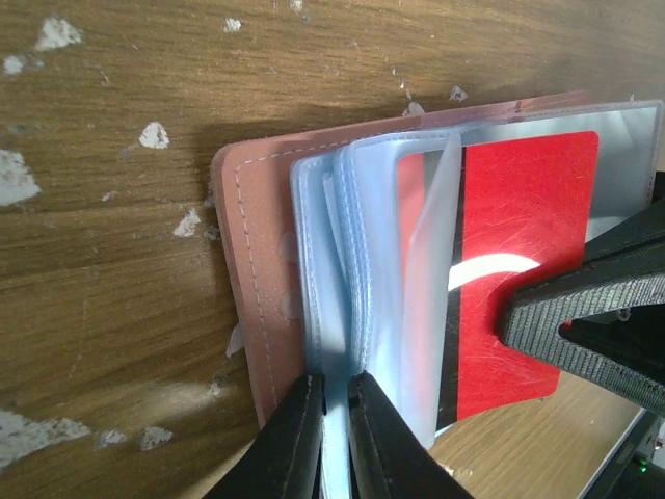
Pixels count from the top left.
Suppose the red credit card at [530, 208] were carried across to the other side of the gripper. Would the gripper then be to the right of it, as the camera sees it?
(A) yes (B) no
(A)
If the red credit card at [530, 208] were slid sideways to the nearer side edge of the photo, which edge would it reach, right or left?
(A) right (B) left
(A)
